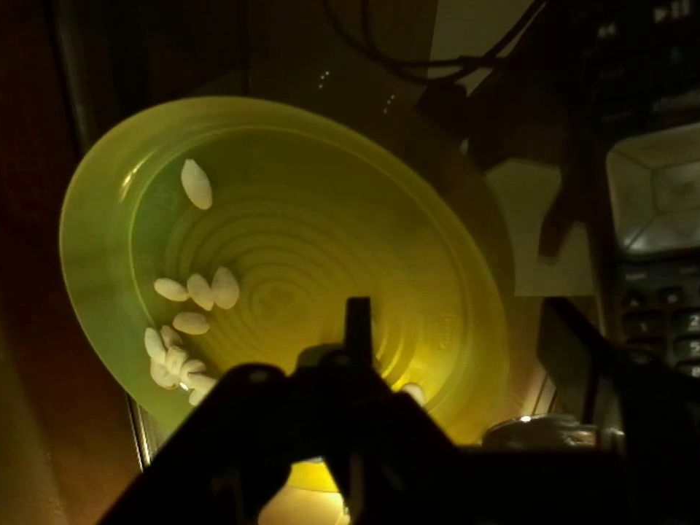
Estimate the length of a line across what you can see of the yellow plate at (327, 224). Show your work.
True size ≈ 17.0 cm
Opposite edges: (61, 256), (492, 276)
Apparent size = √((492 − 61)² + (276 − 256)²) = 431 px
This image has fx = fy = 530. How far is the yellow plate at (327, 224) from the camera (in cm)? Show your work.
Distance = focal length × true size / apparent size = 530 × 17.0 / 431 = 20.9 cm
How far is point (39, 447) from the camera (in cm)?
37.0
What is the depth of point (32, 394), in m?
0.336
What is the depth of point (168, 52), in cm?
19.5
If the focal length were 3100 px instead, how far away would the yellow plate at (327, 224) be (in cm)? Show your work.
Distance = focal length × true size / apparent size = 3100 × 17.0 / 431 = 122.3 cm
